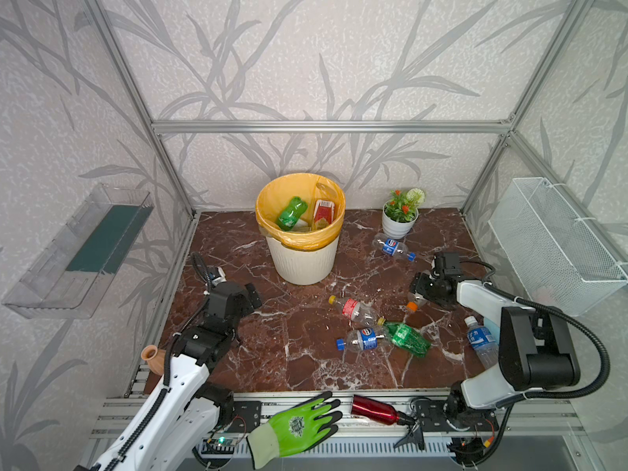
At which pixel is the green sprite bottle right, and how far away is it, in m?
(407, 337), 0.859 m
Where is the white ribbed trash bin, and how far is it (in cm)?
(295, 266), 90.4 cm
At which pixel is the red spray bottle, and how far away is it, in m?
(364, 407), 0.730 m
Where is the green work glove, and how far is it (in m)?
(309, 420), 0.731 m
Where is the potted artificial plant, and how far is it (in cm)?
(400, 213), 103.6 cm
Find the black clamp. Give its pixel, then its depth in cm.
(415, 435), 71.0 cm
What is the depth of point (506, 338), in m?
0.48
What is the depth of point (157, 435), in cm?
43.5
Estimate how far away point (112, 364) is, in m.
0.81
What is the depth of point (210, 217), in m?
1.21
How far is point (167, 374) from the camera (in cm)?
49.2
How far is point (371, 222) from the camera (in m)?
1.19
